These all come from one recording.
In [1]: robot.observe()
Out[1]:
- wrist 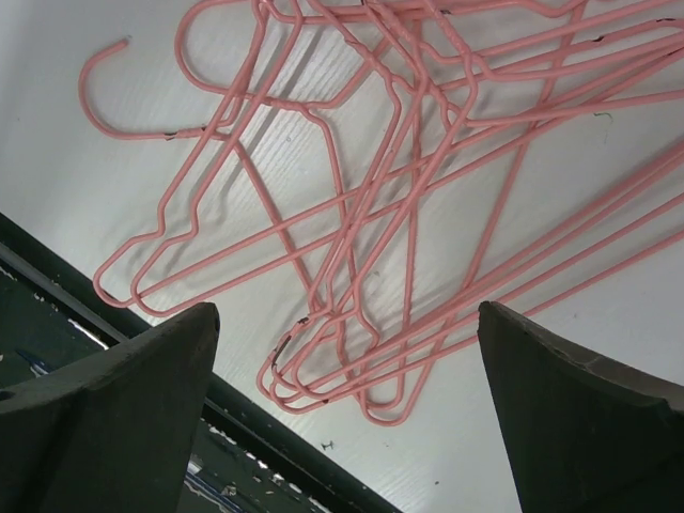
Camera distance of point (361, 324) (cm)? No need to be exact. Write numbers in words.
Thirty-two centimetres.
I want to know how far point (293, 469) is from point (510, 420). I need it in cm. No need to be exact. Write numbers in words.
Thirty-one centimetres.
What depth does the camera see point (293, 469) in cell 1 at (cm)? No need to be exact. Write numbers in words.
Thirty-eight centimetres.
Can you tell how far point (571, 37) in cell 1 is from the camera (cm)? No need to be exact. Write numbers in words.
Twenty-four centimetres.
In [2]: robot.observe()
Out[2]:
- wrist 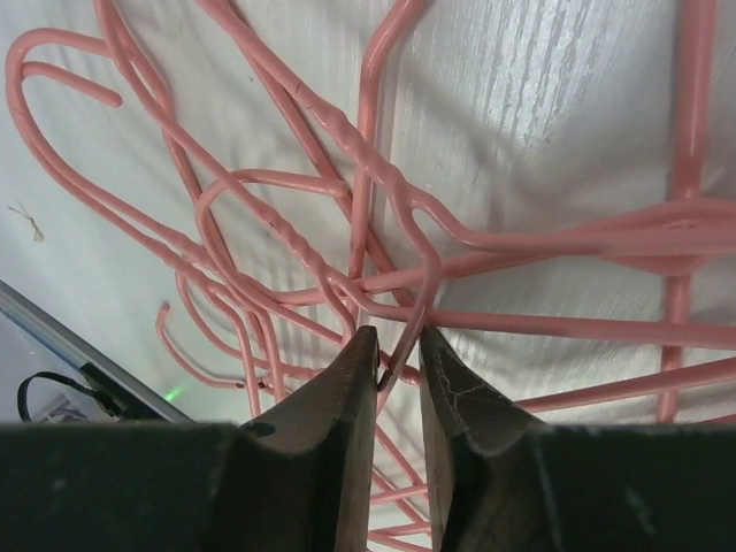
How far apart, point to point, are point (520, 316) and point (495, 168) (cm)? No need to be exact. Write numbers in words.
Four centimetres.
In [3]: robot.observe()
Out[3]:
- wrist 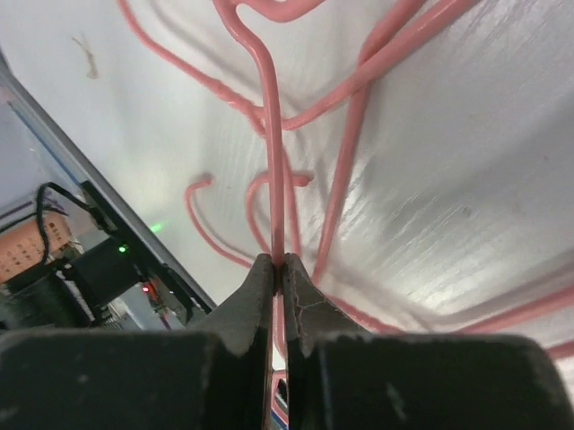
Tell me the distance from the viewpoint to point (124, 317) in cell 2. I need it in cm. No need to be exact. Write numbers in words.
Thirty-five centimetres.
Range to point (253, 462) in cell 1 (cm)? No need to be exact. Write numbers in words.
Thirty-eight centimetres.
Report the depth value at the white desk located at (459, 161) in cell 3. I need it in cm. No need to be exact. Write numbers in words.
Eleven centimetres.
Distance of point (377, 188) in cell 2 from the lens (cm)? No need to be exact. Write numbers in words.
Thirteen centimetres.
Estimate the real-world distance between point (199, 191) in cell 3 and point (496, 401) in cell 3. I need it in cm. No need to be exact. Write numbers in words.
Twenty-two centimetres.
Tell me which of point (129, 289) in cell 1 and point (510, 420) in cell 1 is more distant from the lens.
Point (129, 289) in cell 1.
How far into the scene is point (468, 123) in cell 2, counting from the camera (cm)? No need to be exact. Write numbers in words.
Eleven centimetres.
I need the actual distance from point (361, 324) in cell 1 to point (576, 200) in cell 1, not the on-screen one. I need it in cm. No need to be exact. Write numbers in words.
Sixteen centimetres.
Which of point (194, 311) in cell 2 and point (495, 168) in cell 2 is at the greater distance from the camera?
Point (194, 311) in cell 2.
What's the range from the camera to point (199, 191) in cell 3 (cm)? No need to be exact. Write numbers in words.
Twenty-four centimetres.
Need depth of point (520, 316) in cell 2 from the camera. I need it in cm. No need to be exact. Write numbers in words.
Twelve centimetres.
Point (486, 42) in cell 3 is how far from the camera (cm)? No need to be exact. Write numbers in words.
Nine centimetres.
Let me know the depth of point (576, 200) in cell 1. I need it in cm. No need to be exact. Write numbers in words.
Twenty-seven centimetres.
